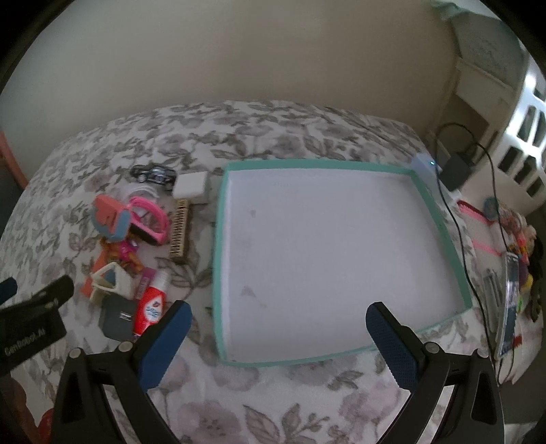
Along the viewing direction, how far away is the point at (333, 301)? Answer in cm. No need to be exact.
20
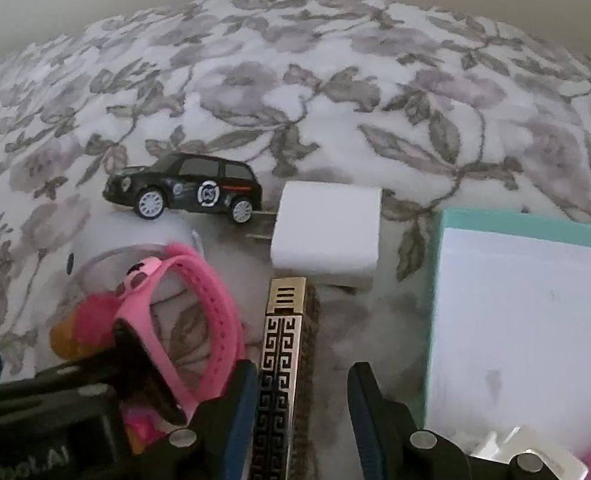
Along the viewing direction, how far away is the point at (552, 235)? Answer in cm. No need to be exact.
13
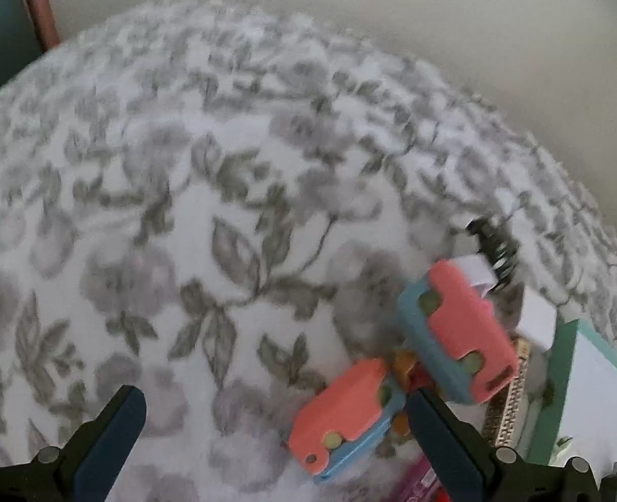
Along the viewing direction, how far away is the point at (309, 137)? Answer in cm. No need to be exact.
26
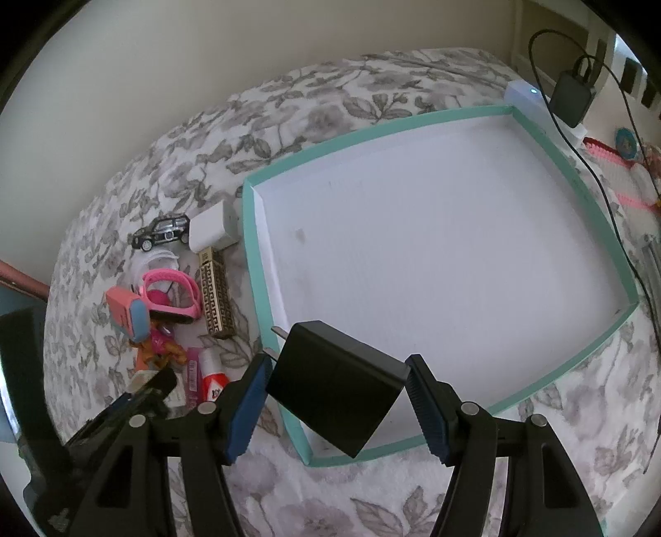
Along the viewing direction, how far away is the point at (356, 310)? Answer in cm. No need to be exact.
18
